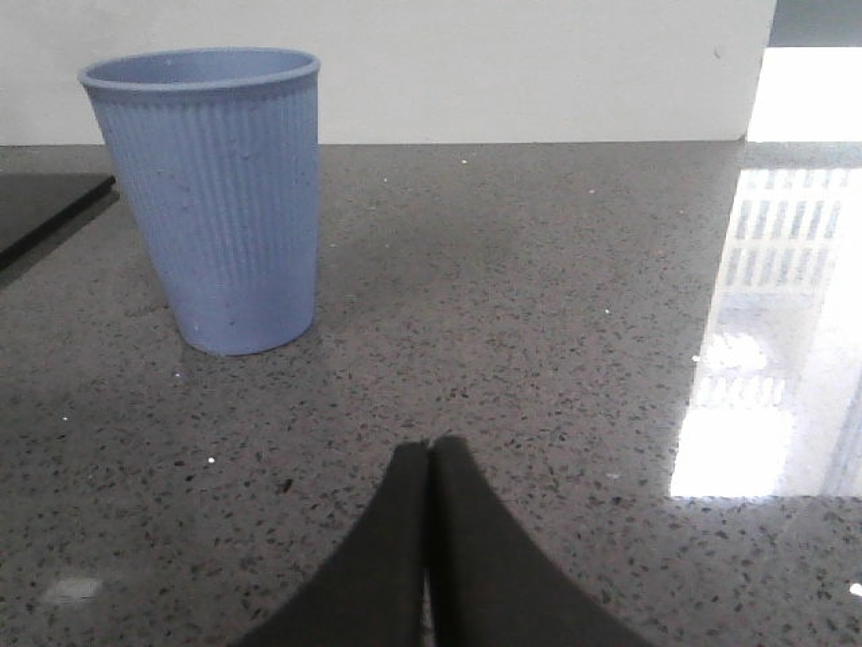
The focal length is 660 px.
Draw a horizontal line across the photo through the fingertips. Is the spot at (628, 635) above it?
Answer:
no
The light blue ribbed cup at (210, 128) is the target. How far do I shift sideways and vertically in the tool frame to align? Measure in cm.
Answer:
7.2 cm left / 5.0 cm up
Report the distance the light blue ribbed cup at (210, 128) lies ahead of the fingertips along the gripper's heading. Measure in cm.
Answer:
12.4 cm
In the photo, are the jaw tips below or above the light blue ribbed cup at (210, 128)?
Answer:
below
